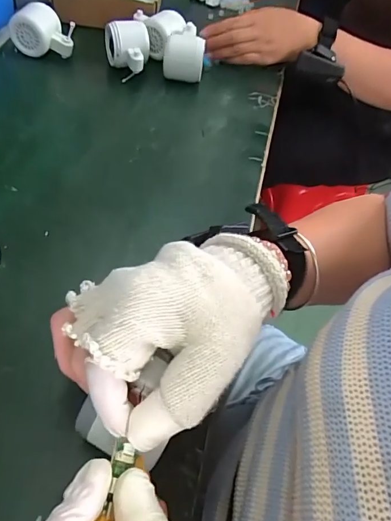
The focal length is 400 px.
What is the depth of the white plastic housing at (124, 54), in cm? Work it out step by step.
Opposite edges: (124, 20), (124, 82)
Actual size ≈ 8.7 cm
Size in the image = 82 − 20 = 62 px
Distance from the camera = focal length × actual size ÷ size in the image = 400 × 8.7 ÷ 62 = 56.1 cm
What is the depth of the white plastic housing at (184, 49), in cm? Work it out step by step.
Opposite edges: (188, 22), (188, 83)
Actual size ≈ 8.6 cm
Size in the image = 83 − 22 = 61 px
Distance from the camera = focal length × actual size ÷ size in the image = 400 × 8.6 ÷ 61 = 56.4 cm
